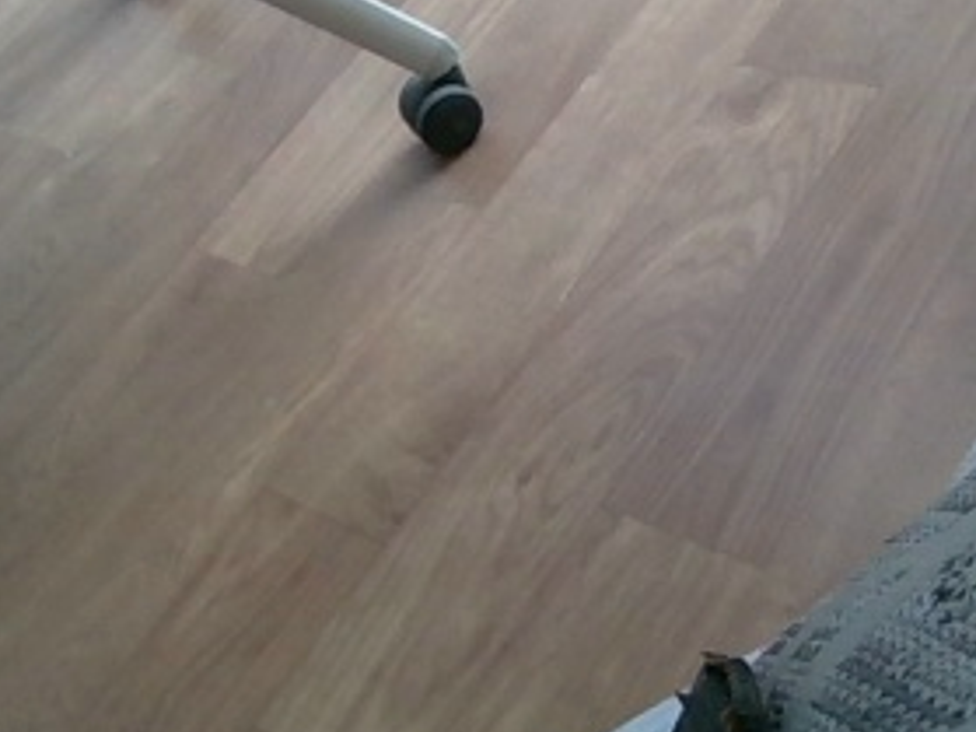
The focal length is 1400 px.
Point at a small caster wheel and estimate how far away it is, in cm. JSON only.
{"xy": [439, 103], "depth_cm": 97.5}
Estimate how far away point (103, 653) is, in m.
0.823
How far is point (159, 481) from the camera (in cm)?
89.7
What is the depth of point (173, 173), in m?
1.112
